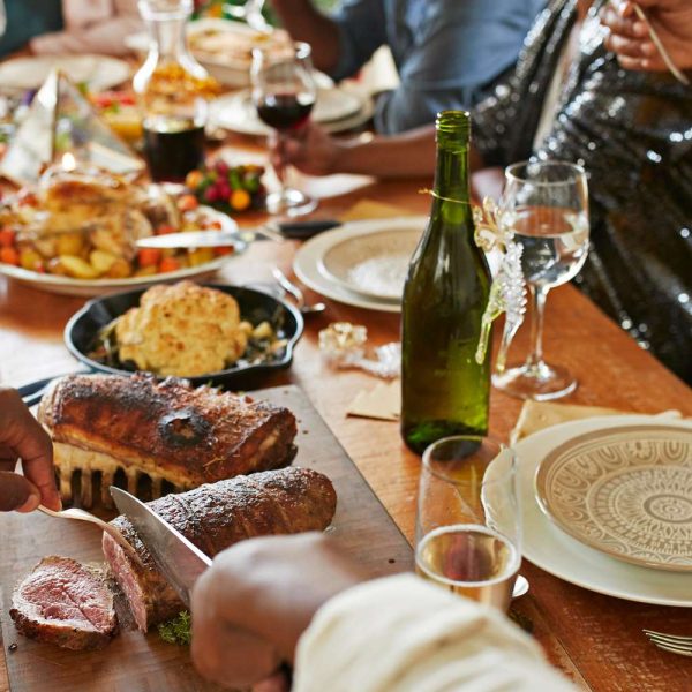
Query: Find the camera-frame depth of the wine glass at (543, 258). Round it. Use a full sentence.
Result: Relative to the camera, the wine glass at (543, 258) sits at a depth of 1.5 meters.
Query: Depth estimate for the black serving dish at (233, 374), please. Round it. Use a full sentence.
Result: Measured from the camera, the black serving dish at (233, 374) is 1.5 meters away.
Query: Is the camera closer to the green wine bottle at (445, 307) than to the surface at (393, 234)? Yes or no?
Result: Yes.
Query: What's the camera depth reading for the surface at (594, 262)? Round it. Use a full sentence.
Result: The surface at (594, 262) appears at a camera distance of 2.1 meters.
